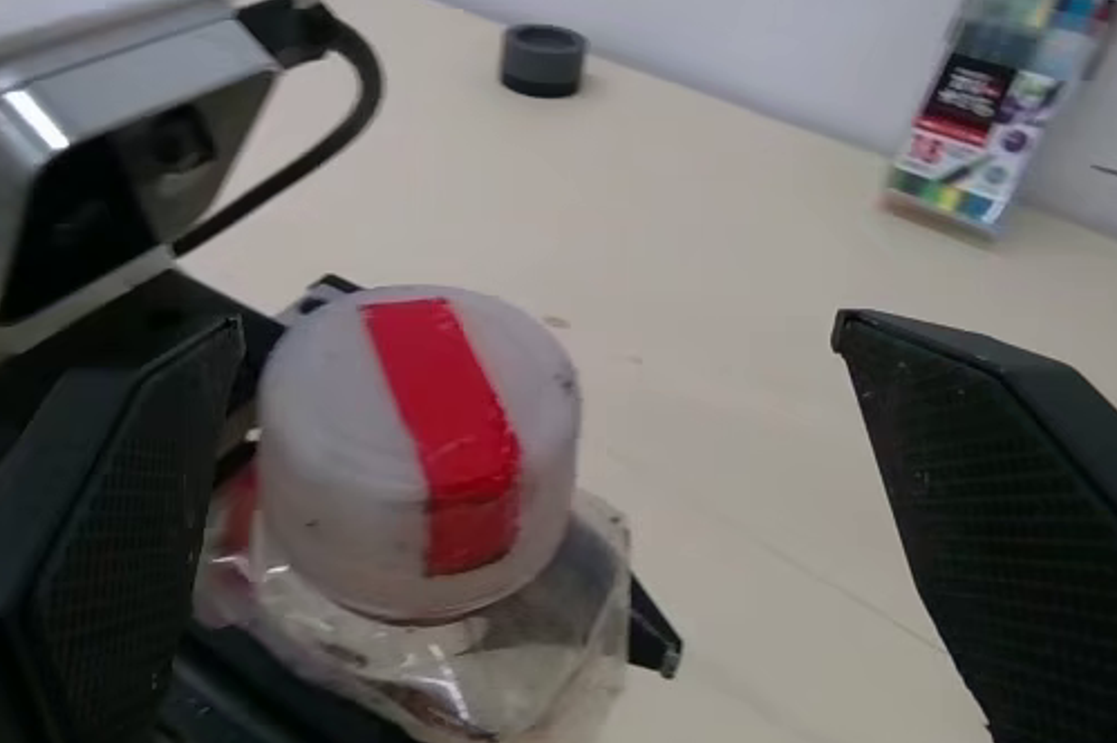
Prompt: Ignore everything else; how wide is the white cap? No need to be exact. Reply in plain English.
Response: Edge to edge, the white cap spans 4 cm.

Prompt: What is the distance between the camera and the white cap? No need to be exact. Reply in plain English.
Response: Measured from the camera, the white cap is 10 cm away.

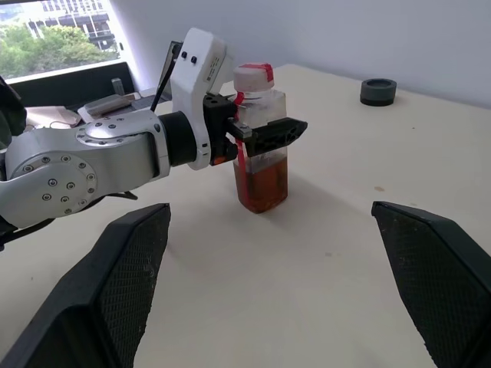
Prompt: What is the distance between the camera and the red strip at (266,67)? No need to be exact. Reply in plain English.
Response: Measured from the camera, the red strip at (266,67) is 29 cm away.

